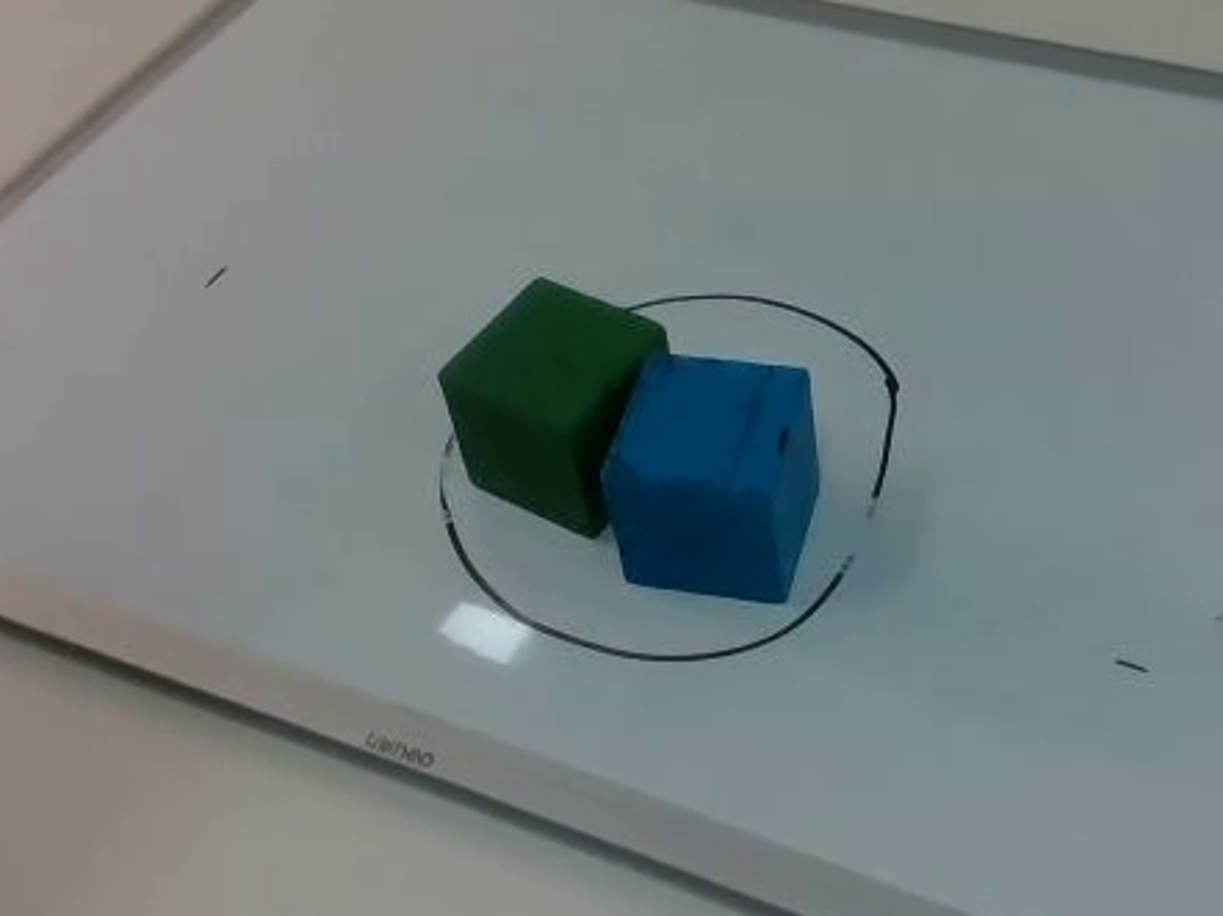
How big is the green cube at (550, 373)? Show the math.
Physical size: about 6.6 cm
Edge pixels: (504, 497), (581, 293)
Apparent size = sqrt((581 - 504)^2 + (497 - 293)^2) = 218 px
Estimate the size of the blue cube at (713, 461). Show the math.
Physical size: about 6.7 cm
Edge pixels: (697, 591), (726, 360)
Apparent size = sqrt((726 - 697)^2 + (591 - 360)^2) = 233 px
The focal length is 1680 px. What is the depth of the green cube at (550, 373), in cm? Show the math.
Depth = focal length * physical size / apparent size = 1680 * 6.6 / 218 = 50.9 cm
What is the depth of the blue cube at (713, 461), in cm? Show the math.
Depth = focal length * physical size / apparent size = 1680 * 6.7 / 233 = 48.3 cm
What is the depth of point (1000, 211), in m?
0.60
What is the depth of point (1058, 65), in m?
0.66
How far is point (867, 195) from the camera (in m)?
0.62
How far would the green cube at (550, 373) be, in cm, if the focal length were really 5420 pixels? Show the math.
Depth = focal length * physical size / apparent size = 5420 * 6.6 / 218 = 164.1 cm
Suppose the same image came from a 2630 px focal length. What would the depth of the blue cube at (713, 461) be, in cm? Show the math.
Depth = focal length * physical size / apparent size = 2630 * 6.7 / 233 = 75.6 cm
